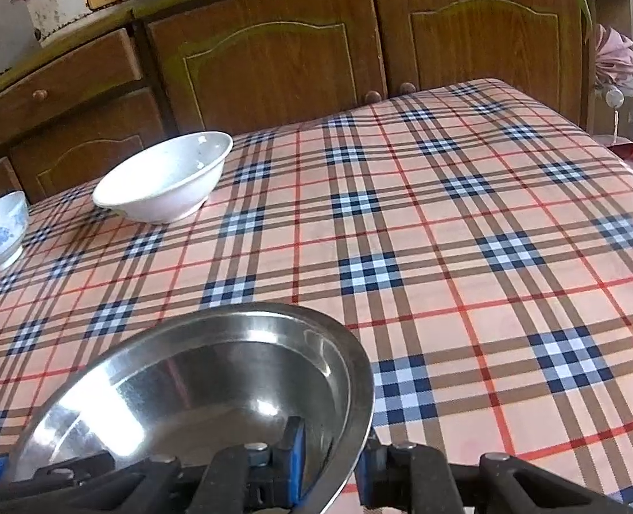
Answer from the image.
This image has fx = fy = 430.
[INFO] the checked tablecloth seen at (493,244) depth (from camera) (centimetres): 28.8
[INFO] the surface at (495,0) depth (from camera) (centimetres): 57.3
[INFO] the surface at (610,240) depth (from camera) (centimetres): 26.5
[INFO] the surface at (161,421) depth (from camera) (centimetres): 18.5
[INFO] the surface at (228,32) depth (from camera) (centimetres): 62.6
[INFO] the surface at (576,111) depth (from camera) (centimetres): 67.3
